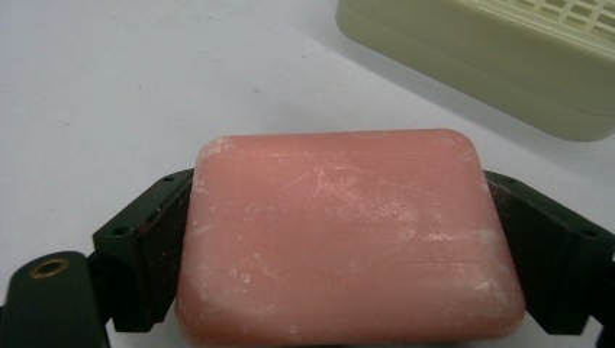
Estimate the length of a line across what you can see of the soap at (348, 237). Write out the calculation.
True size ≈ 7.1 cm
Endpoints: (184, 242), (502, 234)
Size in the image = √((502 − 184)² + (242 − 234)²) = 318 px
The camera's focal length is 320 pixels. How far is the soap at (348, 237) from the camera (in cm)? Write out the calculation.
Distance from the camera = focal length × true size ÷ size in the image = 320 × 7.1 ÷ 318 = 7.1 cm
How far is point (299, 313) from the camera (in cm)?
6.1
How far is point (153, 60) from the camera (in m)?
0.139
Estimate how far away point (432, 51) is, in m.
0.121
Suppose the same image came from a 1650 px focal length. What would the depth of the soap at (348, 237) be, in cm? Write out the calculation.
Distance from the camera = focal length × true size ÷ size in the image = 1650 × 7.1 ÷ 318 = 36.8 cm
